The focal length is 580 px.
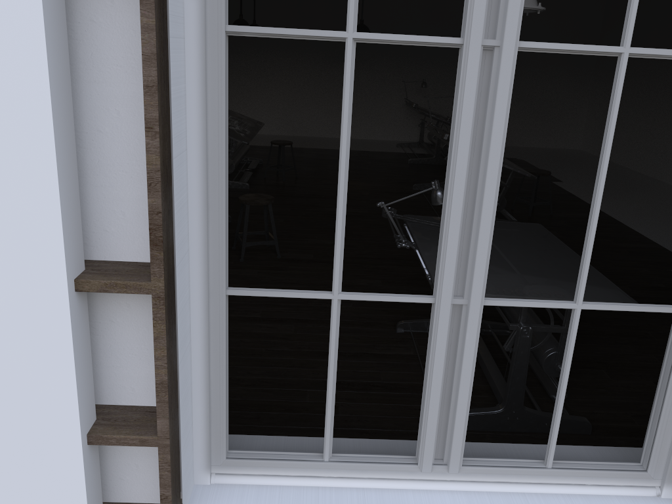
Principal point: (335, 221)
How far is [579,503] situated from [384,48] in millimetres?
11205

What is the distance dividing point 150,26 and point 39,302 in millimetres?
672

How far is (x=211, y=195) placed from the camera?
1.42m

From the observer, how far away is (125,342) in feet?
5.07

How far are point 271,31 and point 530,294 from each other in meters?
1.83

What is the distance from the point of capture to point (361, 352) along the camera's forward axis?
143 inches

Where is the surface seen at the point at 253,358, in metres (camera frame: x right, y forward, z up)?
(-0.49, 3.48, -0.82)

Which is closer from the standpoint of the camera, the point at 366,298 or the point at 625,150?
the point at 366,298

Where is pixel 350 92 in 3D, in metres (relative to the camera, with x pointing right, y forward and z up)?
(0.04, 1.38, 0.31)

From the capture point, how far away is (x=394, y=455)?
1697 mm

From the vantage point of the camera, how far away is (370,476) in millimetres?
1659

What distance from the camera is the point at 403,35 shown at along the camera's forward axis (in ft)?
4.40

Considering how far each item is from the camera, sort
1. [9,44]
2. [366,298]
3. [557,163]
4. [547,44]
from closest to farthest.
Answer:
[9,44] < [547,44] < [366,298] < [557,163]

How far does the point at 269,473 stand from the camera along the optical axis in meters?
1.65

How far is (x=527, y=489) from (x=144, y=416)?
3.61 feet

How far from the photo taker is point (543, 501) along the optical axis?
1.64 metres

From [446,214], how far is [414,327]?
102 inches

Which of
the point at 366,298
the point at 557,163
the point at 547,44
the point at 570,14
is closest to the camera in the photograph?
the point at 547,44

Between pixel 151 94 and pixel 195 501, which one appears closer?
pixel 151 94

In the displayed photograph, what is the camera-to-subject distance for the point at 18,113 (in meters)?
1.21

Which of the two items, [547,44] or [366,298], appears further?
[366,298]

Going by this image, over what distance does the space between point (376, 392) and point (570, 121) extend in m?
10.9

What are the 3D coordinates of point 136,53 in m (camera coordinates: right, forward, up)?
(-0.46, 1.34, 0.39)
